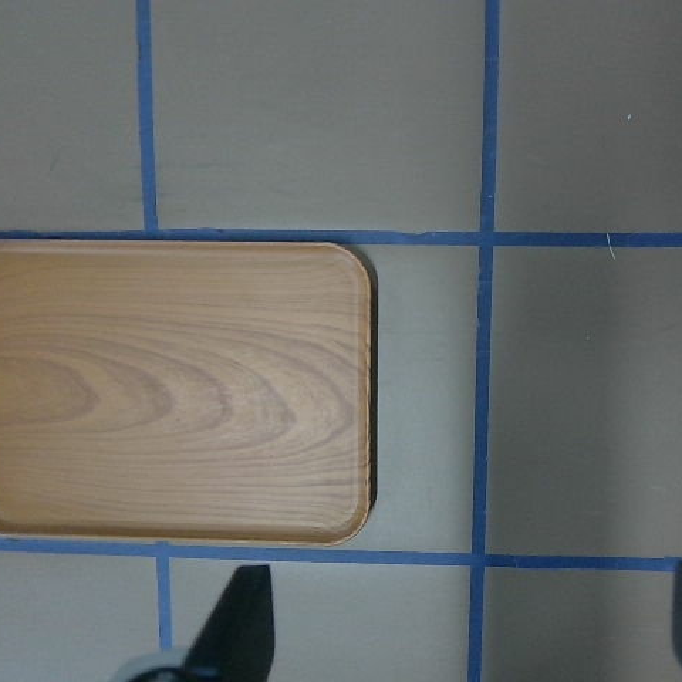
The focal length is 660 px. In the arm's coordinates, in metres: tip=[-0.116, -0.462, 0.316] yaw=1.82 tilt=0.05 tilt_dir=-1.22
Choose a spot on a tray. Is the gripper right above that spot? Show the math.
Tray: pixel (162, 390)
Where the gripper would land: (456, 372)
Error right in the image ≈ -0.219 m
Error up in the image ≈ -0.011 m
Image right, in the arm's axes = (cos(yaw), sin(yaw)) = (cos(1.82), sin(1.82)) = (-0.247, 0.969)
Image up, in the arm's axes = (-sin(yaw), cos(yaw)) = (-0.969, -0.247)
Move = error right × image right + error up × image up = -0.219 × (-0.247, 0.969) + (-0.011) × (-0.969, -0.247) = (0.065, -0.209) m
New position = tip + move = (-0.116, -0.462) + (0.065, -0.209) = (-0.051, -0.671) m
Distance to move = √(0.065² + (-0.209)²) = 0.219 m
Lined up (within 0.02 m)? 0.219 ≥ 0.02, so no
